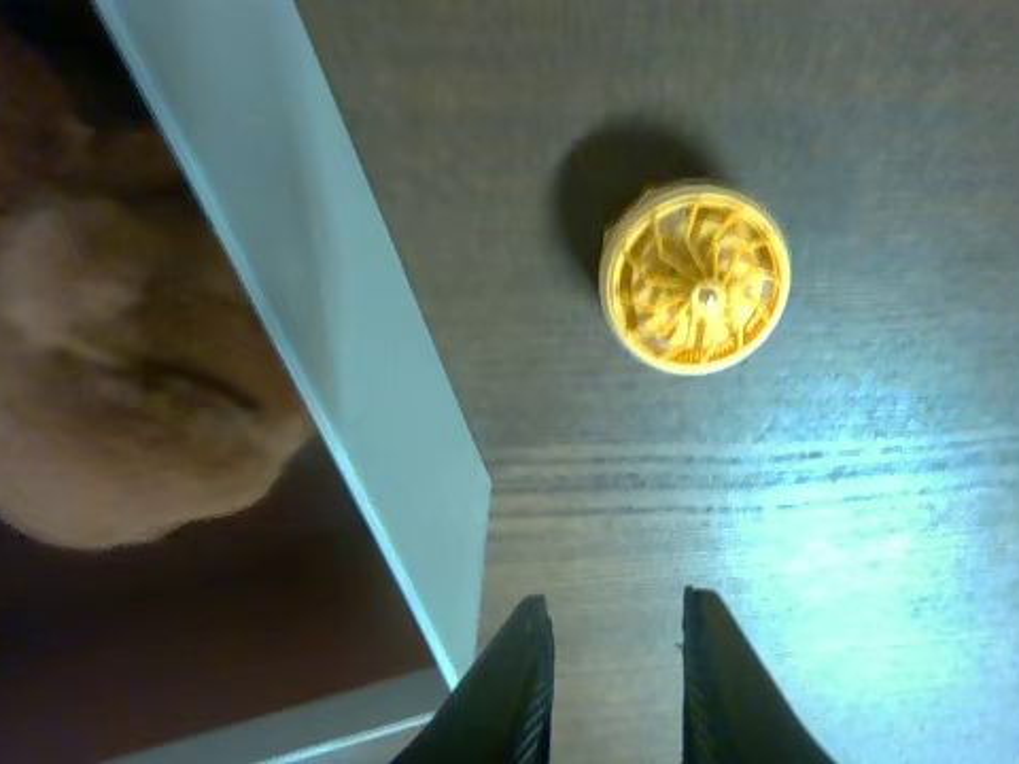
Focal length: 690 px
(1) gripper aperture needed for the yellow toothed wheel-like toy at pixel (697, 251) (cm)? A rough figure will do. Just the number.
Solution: 5
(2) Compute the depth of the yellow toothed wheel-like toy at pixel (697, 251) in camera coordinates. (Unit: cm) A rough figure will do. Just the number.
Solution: 18
